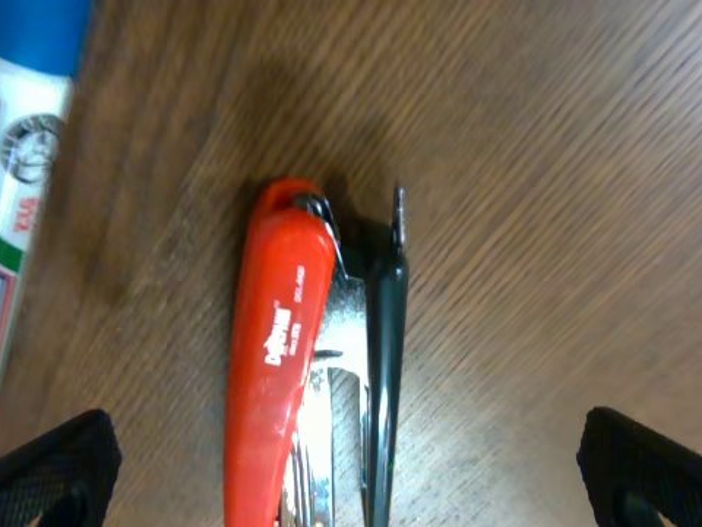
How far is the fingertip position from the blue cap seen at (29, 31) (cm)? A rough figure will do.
9

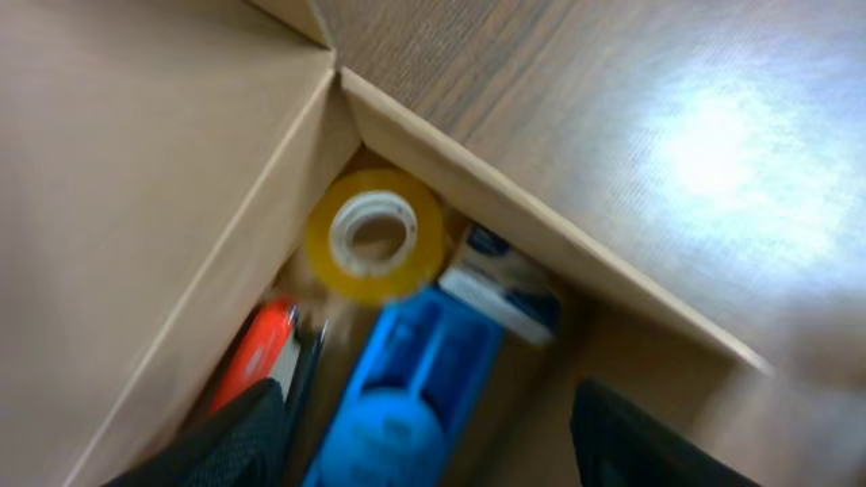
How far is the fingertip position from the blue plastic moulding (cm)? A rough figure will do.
10

